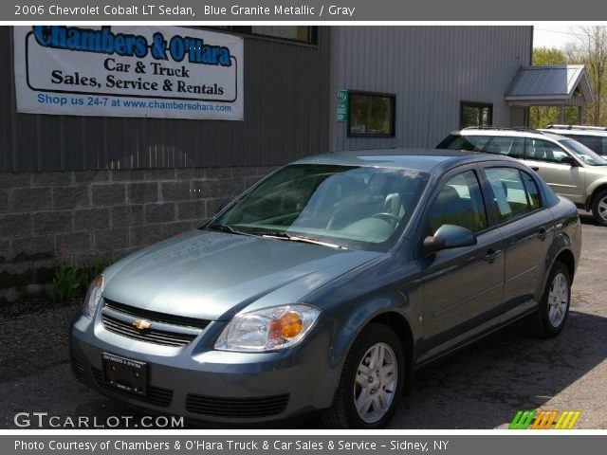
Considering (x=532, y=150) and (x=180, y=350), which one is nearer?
(x=180, y=350)

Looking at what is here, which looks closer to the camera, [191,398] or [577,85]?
[191,398]

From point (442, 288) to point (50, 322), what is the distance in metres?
3.70

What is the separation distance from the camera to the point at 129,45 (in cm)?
788

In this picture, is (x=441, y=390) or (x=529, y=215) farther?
(x=529, y=215)

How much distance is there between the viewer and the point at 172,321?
3781 mm

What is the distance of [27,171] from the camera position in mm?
7082

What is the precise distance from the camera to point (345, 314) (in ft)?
12.7

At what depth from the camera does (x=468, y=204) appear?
5.20m

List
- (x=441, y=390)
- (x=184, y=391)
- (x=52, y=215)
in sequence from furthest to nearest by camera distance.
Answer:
(x=52, y=215) > (x=441, y=390) > (x=184, y=391)

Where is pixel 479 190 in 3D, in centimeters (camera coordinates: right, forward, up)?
(130, 536, 28)

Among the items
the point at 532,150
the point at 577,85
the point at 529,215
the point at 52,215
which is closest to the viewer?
the point at 529,215

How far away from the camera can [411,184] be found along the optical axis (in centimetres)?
491

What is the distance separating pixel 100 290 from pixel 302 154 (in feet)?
19.8

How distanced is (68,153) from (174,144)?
1.35 m

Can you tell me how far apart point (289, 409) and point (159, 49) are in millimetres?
5566

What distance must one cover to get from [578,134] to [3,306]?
43.3 ft

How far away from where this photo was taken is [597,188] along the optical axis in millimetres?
14000

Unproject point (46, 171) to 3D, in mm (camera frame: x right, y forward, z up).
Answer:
(-2564, 7238, 564)

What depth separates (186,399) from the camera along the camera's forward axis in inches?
144

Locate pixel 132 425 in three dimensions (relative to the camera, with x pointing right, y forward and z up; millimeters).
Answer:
(-1008, 4266, -1165)

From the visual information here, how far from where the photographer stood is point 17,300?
7.09 meters

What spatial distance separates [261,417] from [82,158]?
15.5 feet
